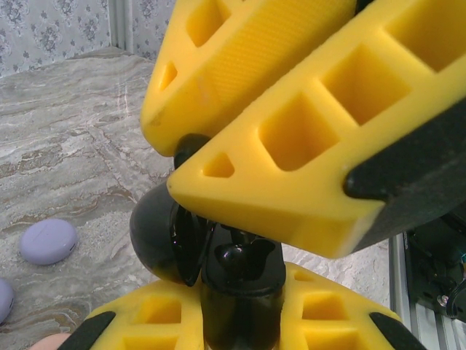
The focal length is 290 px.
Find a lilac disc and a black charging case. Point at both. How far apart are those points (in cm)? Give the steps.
Lilac disc: at (47, 240), depth: about 28.3 cm
Black charging case: at (240, 306), depth: about 6.5 cm
Gap in the image plane: about 18.9 cm
Depth gap = 28.3 - 6.5 = 21.8 cm
Total distance = sqrt(gap in the image plane^2 + depth gap^2) = sqrt(18.9^2 + 21.8^2) = 28.9 cm
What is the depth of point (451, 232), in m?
0.337
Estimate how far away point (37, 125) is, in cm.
43.5
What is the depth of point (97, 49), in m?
0.700
